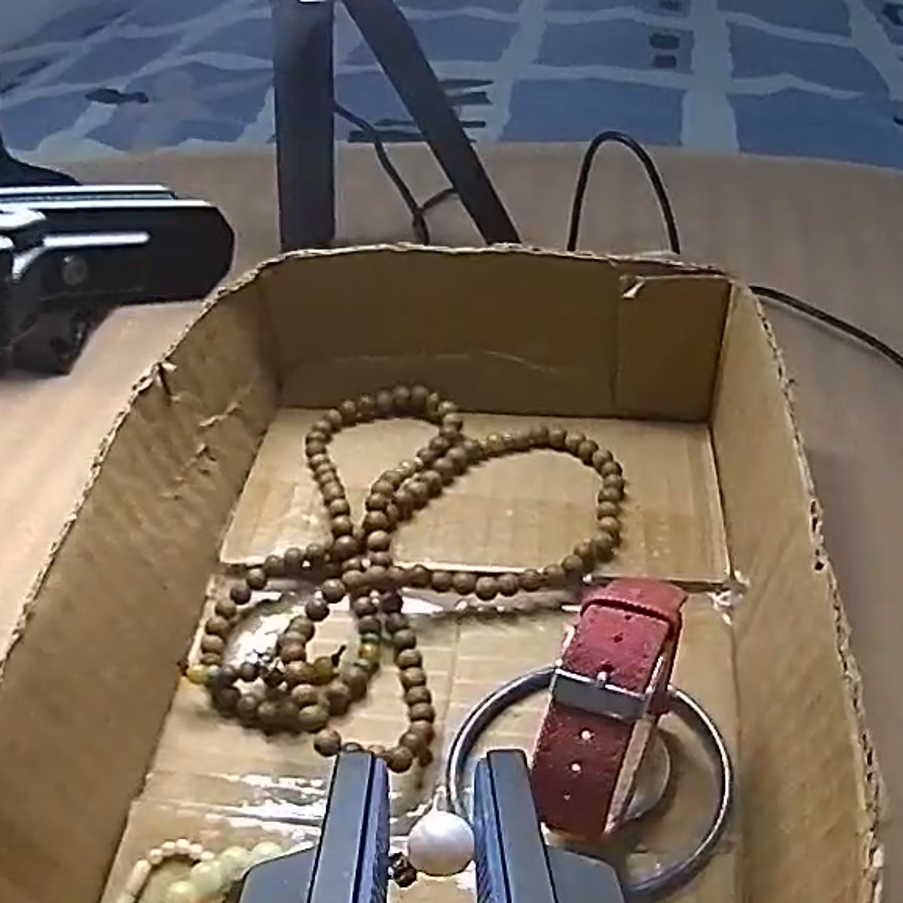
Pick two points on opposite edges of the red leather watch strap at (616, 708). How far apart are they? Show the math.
Real span: about 2.1 cm
Endpoints: (554, 690), (653, 719)
Span in pixels = sqrt((653 - 554)^2 + (719 - 690)^2) = 103 px
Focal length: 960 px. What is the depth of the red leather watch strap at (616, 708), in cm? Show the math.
Distance from the camera = focal length * real span / span in pixels = 960 * 2.1 / 103 = 19.6 cm
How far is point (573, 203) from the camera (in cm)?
44.3
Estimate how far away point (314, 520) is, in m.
0.30
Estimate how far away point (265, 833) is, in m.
0.23
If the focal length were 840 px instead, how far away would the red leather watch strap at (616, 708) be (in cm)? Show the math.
Distance from the camera = focal length * real span / span in pixels = 840 * 2.1 / 103 = 17.1 cm
